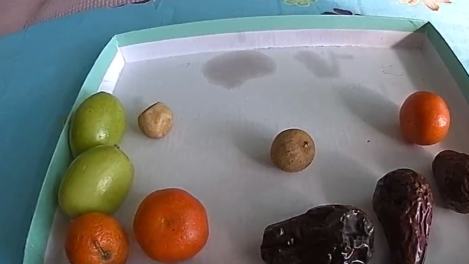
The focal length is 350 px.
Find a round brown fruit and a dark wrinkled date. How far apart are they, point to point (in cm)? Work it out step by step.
Round brown fruit: pixel (292, 149), depth ≈ 19.4 cm
Dark wrinkled date: pixel (327, 241), depth ≈ 15.5 cm
Difference in the image plane ≈ 4.7 cm
Depth difference = 19.4 − 15.5 = 3.9 cm
Distance = √(difference in the image plane² + depth difference²) = √(4.7² + 3.9²) = 6.1 cm
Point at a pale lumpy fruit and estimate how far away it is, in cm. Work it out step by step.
Position in the image: (155, 121)
Edge pixels: (142, 132), (171, 110)
Size in pixels = √((171 − 142)² + (132 − 110)²) = 36 px
Real size ≈ 2.4 cm
Depth = focal length × real size ÷ size in pixels = 350 × 2.4 ÷ 36 = 23.3 cm
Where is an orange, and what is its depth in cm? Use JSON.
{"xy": [171, 228], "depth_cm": 16.0}
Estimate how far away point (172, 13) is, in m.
0.34
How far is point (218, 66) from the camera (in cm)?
27.6
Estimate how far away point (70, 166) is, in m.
0.18
